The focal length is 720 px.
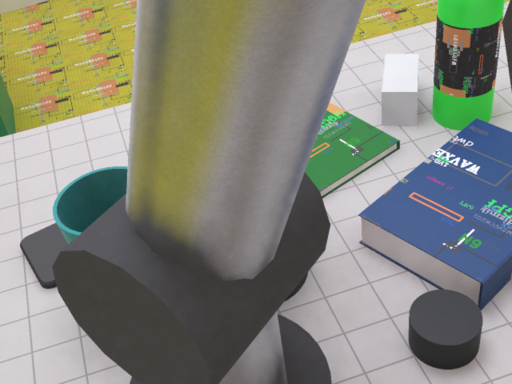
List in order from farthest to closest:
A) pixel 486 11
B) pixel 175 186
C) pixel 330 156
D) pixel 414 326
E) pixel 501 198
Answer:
pixel 330 156, pixel 486 11, pixel 501 198, pixel 414 326, pixel 175 186

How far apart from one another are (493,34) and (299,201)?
0.365 meters

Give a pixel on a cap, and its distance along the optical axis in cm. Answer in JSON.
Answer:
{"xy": [445, 329], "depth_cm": 51.2}

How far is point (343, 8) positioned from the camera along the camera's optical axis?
0.776 ft

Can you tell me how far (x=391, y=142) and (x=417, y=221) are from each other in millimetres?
140

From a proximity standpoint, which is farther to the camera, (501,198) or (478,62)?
(478,62)

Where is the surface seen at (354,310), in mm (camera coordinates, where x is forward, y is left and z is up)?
(572, -78, -94)

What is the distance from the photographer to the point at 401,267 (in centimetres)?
60.0

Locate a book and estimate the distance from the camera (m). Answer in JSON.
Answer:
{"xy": [451, 215], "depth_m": 0.592}

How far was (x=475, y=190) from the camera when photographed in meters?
0.611

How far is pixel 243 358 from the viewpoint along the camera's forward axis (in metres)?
0.414

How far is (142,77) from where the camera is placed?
27.6 cm

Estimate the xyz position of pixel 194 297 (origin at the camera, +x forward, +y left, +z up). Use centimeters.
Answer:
(34.4, 2.9, -5.0)

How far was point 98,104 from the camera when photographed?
2.606 meters

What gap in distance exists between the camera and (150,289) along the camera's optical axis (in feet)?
1.099

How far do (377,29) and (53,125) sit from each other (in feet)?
7.065

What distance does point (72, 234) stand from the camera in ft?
1.674

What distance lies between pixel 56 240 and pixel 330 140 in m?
0.284

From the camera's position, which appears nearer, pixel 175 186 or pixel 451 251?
pixel 175 186
